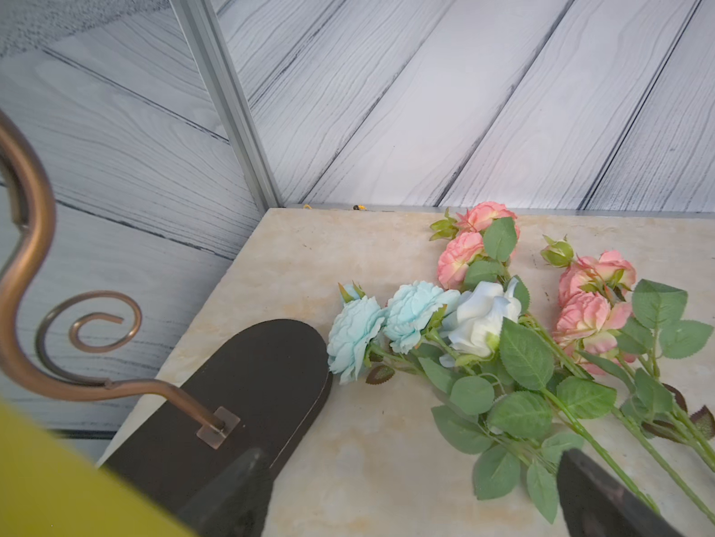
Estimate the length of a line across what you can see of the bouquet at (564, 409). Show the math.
Actual span ≈ 20.5 cm
Endpoints: (529, 496), (625, 260)
Span in the image = √((625 − 529)² + (496 − 260)²) = 255 px
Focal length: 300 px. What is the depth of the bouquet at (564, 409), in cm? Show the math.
Depth = focal length × actual span / span in the image = 300 × 20.5 / 255 = 24.1 cm
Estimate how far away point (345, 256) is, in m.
0.387
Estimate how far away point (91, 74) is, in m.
0.272
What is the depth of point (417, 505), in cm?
21.2
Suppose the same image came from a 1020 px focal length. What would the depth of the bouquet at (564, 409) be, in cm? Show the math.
Depth = focal length × actual span / span in the image = 1020 × 20.5 / 255 = 82.0 cm
